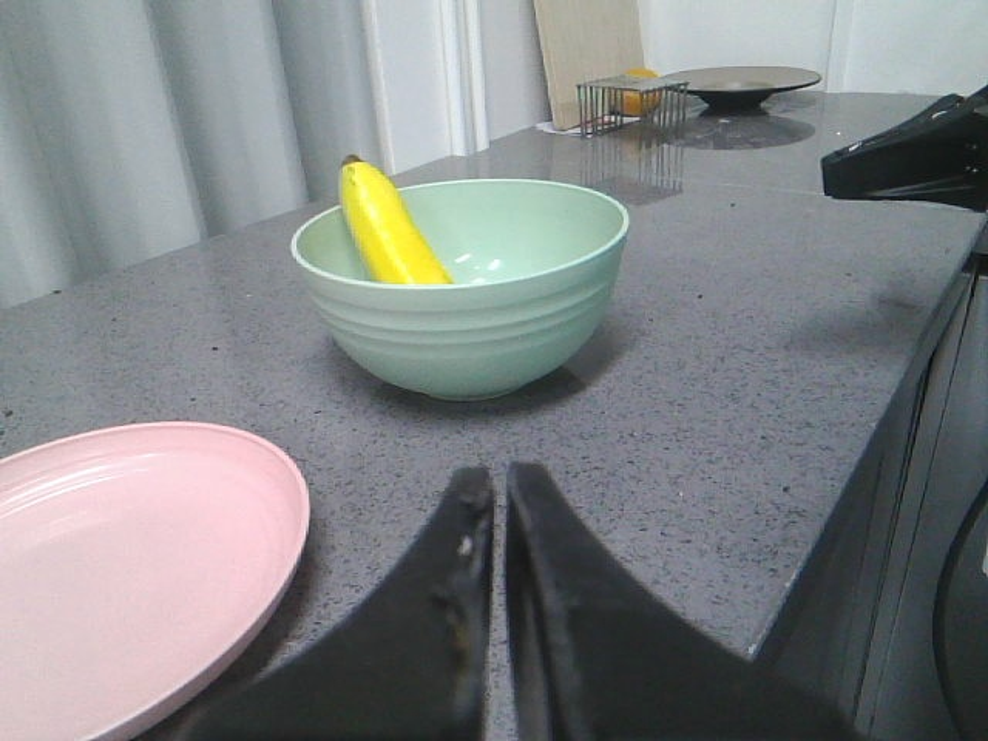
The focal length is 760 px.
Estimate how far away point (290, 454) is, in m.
0.409
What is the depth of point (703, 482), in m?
0.378
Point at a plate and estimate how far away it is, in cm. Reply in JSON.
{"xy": [152, 539], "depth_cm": 34.6}
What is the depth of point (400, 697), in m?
0.056
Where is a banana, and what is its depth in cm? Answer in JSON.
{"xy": [395, 253], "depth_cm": 46.0}
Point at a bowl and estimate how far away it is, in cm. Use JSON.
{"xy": [530, 247], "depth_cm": 53.0}
